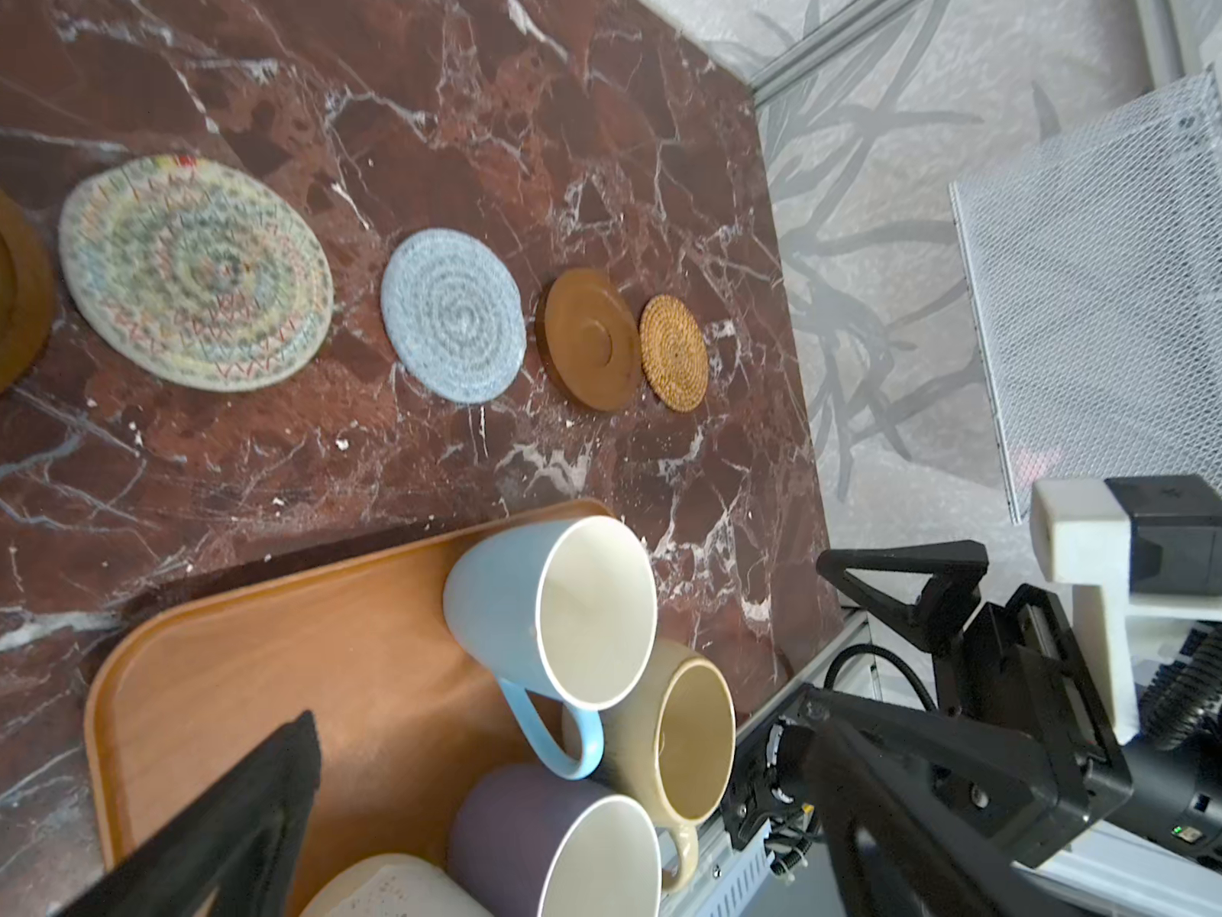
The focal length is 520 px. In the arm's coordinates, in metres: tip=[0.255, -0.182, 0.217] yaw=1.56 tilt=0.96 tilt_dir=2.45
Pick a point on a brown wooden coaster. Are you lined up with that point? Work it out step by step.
Brown wooden coaster: at (674, 351)
Going straight down, the gripper lands at: (265, 653)
Error right in the picture: about 0.324 m
Error up in the picture: about 0.233 m
Picture right, in the arm's axes = (cos(yaw), sin(yaw)) = (cos(1.56), sin(1.56)) = (0.011, 1.000)
Picture up, in the arm's axes = (-sin(yaw), cos(yaw)) = (-1.000, 0.011)
Move = error right * picture right + error up * picture up = 0.324 * (0.011, 1.000) + 0.233 * (-1.000, 0.011) = (-0.229, 0.327) m
New position = tip + move = (0.255, -0.182) + (-0.229, 0.327) = (0.026, 0.145) m
Distance to move = sqrt((-0.229)^2 + 0.327^2) = 0.399 m
Lined up (within 0.02 m)? 0.399 >= 0.02, so no
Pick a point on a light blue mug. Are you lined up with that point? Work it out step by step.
Light blue mug: at (522, 594)
Going straight down, the gripper lands at: (265, 653)
Error right in the picture: about 0.078 m
Error up in the picture: about 0.025 m
Picture right, in the arm's axes = (cos(yaw), sin(yaw)) = (cos(1.56), sin(1.56)) = (0.011, 1.000)
Picture up, in the arm's axes = (-sin(yaw), cos(yaw)) = (-1.000, 0.011)
Move = error right * picture right + error up * picture up = 0.078 * (0.011, 1.000) + 0.025 * (-1.000, 0.011) = (-0.024, 0.078) m
New position = tip + move = (0.255, -0.182) + (-0.024, 0.078) = (0.231, -0.104) m
Distance to move = sqrt((-0.024)^2 + 0.078^2) = 0.082 m
Lined up (within 0.02 m)? 0.082 >= 0.02, so no
